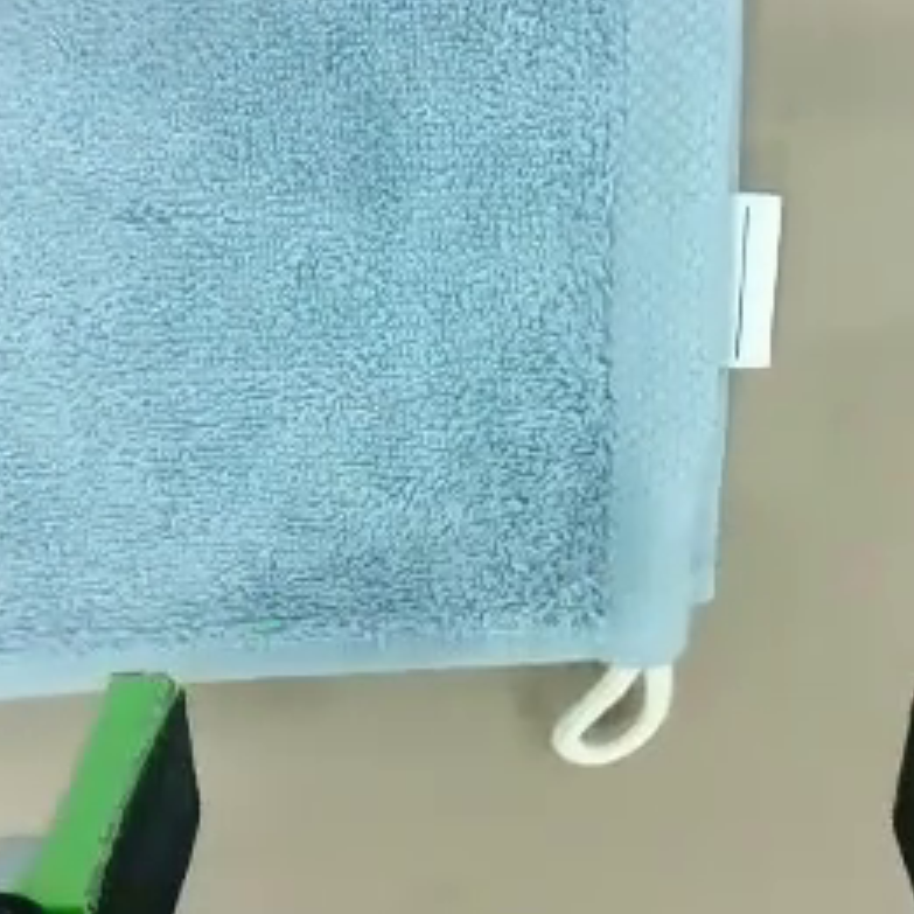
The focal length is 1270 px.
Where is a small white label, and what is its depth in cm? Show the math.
Position in the image: (758, 288)
Endpoints: (752, 370), (759, 195)
Size in pixels = √((759 - 752)² + (370 - 195)²) = 175 px
Physical size ≈ 3.1 cm
Distance from the camera = focal length · physical size / size in pixels = 1270 · 3.1 / 175 = 22.5 cm
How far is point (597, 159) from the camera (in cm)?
20.2
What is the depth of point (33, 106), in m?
0.187
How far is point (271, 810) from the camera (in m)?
0.238
